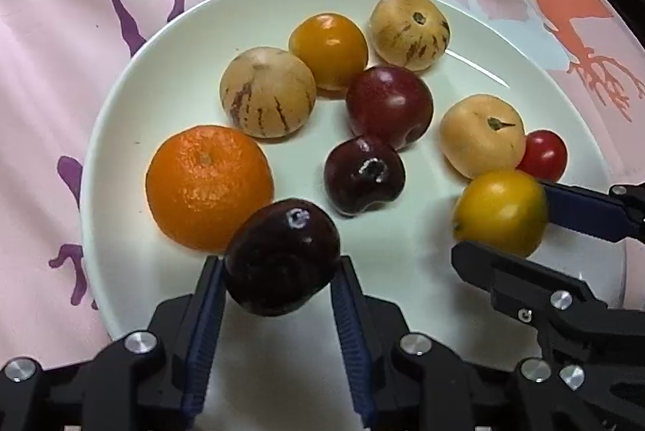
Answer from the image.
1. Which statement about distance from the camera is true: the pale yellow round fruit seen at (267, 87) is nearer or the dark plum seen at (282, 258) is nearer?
the dark plum is nearer
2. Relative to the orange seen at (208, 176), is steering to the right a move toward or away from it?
away from
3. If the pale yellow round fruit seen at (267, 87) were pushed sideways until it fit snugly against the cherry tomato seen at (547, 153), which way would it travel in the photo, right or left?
right
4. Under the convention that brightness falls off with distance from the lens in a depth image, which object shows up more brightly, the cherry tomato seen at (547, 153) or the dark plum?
the dark plum
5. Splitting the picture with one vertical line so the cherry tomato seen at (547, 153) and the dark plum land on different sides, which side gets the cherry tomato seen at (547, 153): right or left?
right
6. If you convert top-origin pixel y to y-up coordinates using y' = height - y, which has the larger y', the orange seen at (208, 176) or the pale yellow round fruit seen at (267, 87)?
the pale yellow round fruit
